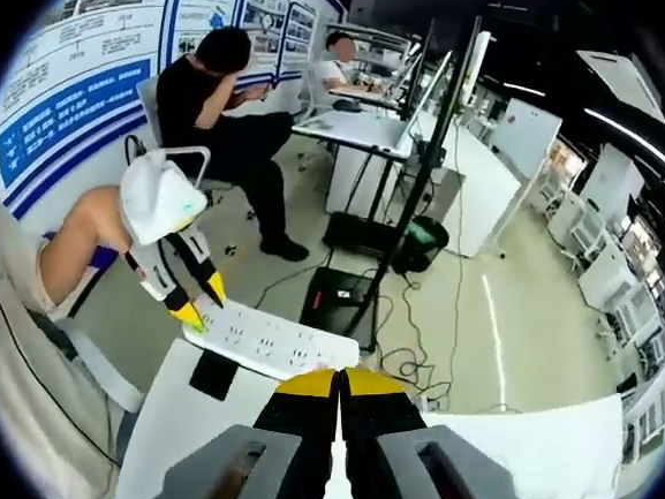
Operator: For this image, determine the depth of the spot at x=218, y=212.
1) 39.4 feet
2) 10.1 feet
3) 19.9 feet
4) 5.1 feet
Robot: 4
Operator: Is the spot at x=173, y=399 nearer the camera than the spot at x=489, y=373, or is it the reverse?
1) the spot at x=489, y=373
2) the spot at x=173, y=399
Robot: 2
Operator: depth of the spot at x=427, y=326
1) 3.9 feet
2) 2.7 feet
Robot: 1
